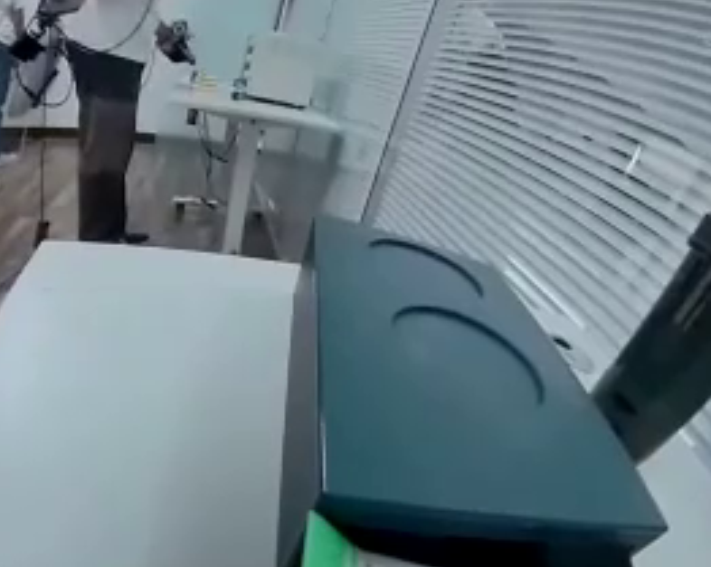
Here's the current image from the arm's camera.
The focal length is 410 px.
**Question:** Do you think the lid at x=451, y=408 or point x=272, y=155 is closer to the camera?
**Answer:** the lid at x=451, y=408

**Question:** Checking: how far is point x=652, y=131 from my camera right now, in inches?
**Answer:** 19.7 in

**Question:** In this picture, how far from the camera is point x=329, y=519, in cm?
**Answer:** 10.0 cm

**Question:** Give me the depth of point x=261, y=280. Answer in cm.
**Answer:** 34.1 cm

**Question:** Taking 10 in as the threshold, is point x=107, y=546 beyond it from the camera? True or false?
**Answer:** false

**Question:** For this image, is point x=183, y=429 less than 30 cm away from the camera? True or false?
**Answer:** true

